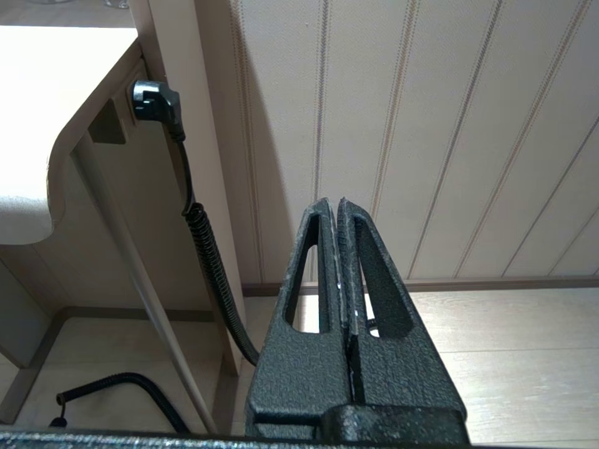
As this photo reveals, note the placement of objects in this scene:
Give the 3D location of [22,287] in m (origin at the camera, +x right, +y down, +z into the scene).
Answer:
(-0.722, 0.163, 1.039)

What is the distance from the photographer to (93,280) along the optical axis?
3.488 feet

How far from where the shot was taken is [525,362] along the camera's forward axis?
1066mm

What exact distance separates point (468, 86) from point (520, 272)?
2.351 feet

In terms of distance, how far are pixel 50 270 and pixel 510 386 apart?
1216mm

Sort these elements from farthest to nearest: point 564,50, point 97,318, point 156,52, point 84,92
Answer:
point 97,318, point 564,50, point 156,52, point 84,92

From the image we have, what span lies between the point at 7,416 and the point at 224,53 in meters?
1.026

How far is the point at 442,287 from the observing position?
1217 mm

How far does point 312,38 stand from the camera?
24.25 inches

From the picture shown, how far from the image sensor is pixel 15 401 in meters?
1.011

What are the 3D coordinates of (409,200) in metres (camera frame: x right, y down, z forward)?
(0.251, -0.055, 0.923)

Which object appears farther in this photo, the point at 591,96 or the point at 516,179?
the point at 516,179

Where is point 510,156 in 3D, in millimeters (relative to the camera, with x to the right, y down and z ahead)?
(431, -140, 822)

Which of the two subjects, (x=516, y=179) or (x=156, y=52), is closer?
(x=156, y=52)

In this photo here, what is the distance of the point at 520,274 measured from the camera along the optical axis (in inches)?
47.12

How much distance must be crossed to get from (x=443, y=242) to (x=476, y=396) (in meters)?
0.399

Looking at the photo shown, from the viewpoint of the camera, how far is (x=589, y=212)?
966 millimetres

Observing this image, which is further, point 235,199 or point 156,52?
point 235,199

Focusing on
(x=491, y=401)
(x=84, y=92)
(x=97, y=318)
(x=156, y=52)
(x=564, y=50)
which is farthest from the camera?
(x=97, y=318)

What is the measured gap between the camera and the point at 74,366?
1064 mm

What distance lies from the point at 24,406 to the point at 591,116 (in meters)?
1.429

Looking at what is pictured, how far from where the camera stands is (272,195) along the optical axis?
89.6 centimetres

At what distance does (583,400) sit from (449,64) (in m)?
0.919
